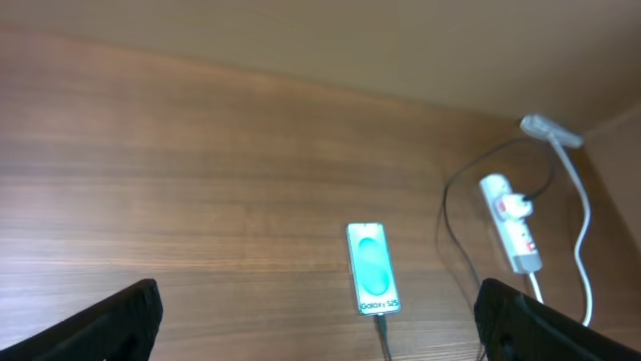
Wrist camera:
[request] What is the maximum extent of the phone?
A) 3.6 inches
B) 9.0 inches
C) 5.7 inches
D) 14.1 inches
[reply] C) 5.7 inches
